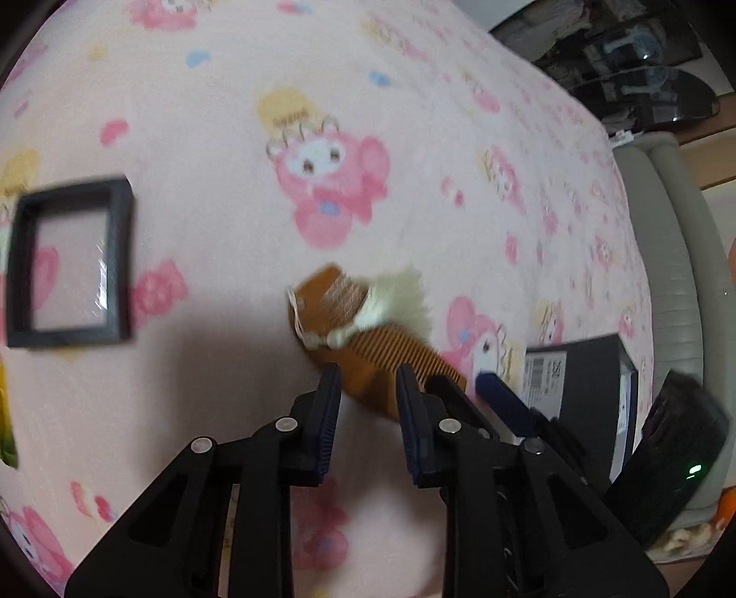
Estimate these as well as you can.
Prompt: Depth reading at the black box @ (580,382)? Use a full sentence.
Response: The black box @ (580,382) appears at a camera distance of 0.192 meters.

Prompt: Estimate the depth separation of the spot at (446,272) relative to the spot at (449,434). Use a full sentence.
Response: The additional distance from the camera to the spot at (446,272), beyond the spot at (449,434), is 0.102 meters.

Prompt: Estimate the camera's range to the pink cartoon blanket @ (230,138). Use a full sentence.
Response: The pink cartoon blanket @ (230,138) sits 0.116 meters from the camera.

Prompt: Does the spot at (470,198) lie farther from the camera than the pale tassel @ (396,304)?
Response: Yep.

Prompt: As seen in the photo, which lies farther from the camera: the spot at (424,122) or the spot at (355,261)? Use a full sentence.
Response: Given the spot at (424,122) and the spot at (355,261), the farther one from the lens is the spot at (424,122).

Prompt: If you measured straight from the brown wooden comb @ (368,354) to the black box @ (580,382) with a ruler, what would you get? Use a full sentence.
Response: Measured point to point, the brown wooden comb @ (368,354) and the black box @ (580,382) are 0.205 meters apart.

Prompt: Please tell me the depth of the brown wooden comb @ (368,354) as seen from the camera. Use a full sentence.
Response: The range from the camera to the brown wooden comb @ (368,354) is 0.134 meters.

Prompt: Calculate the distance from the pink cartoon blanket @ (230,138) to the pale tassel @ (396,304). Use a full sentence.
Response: Taking depth into account, the pink cartoon blanket @ (230,138) and the pale tassel @ (396,304) are 0.126 meters apart.

